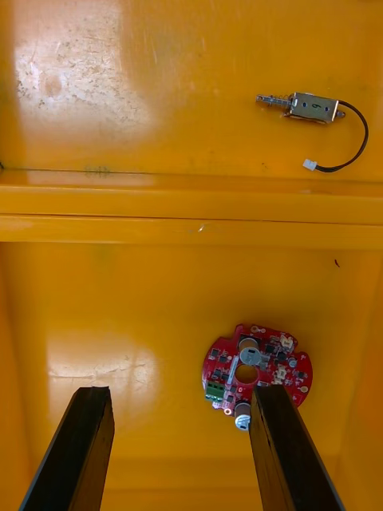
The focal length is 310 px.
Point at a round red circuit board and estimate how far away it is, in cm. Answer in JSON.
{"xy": [266, 357], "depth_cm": 25.8}
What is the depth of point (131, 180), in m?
0.199
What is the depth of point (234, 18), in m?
0.201
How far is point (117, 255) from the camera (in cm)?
24.2
